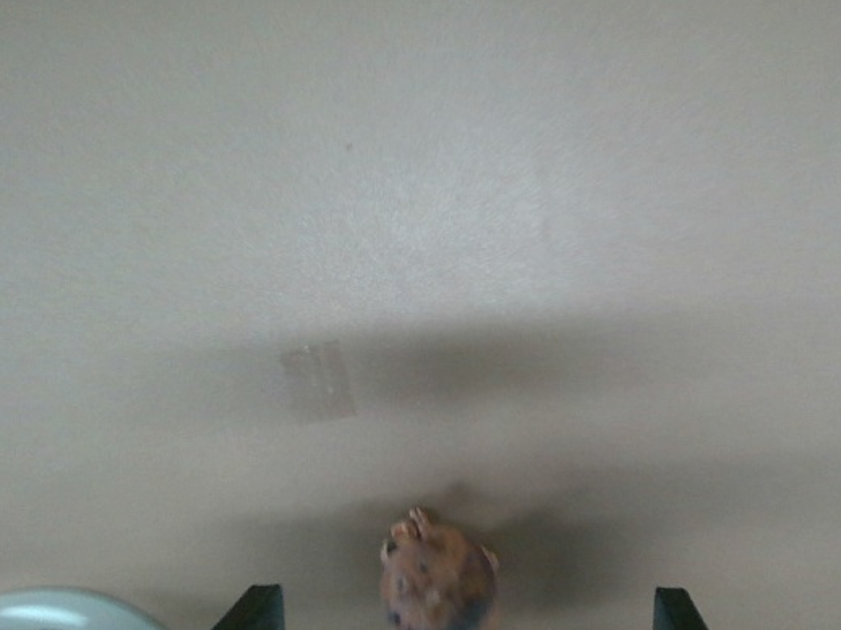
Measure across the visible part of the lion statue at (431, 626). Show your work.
Real size ≈ 3.6 cm
Endpoints: (393, 628), (499, 625)
Size in the image = √((499 - 393)² + (628 - 625)²) = 106 px
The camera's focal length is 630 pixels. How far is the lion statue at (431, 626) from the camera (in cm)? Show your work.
Depth = focal length · real size / size in the image = 630 · 3.6 / 106 = 21.4 cm
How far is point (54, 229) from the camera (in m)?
0.22
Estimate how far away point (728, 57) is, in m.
0.22
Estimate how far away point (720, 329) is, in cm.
23.7
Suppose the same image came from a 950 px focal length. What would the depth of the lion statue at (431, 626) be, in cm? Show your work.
Depth = focal length · real size / size in the image = 950 · 3.6 / 106 = 32.3 cm
